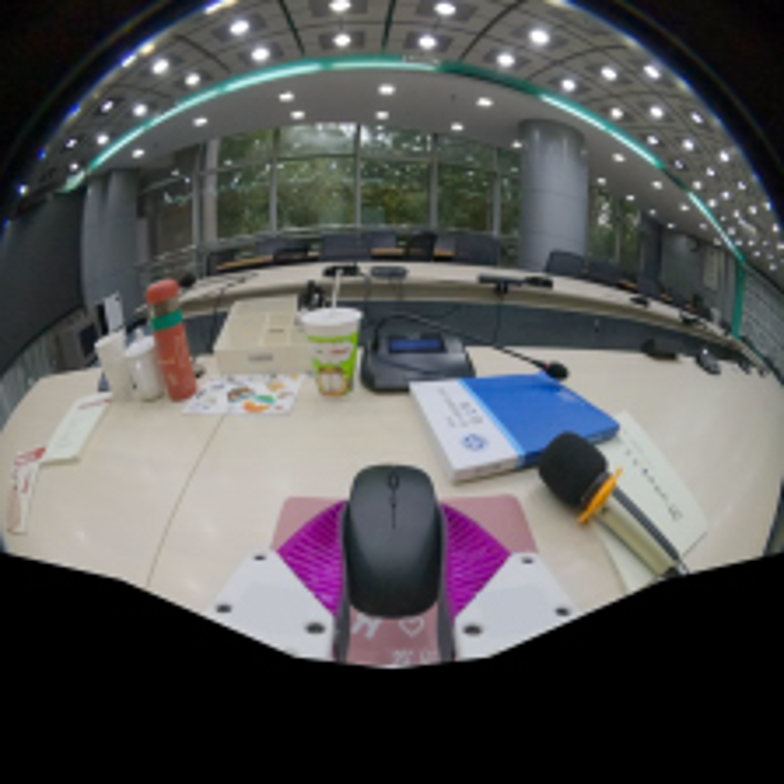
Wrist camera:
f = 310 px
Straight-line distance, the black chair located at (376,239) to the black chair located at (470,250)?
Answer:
165.5 centimeters.
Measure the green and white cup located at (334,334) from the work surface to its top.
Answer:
13.4 centimeters.
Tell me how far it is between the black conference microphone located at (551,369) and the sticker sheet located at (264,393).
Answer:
51.1 centimeters.
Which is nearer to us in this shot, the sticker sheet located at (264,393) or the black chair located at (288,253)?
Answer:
The sticker sheet.
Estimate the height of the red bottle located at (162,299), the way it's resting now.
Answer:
20.6 centimeters.
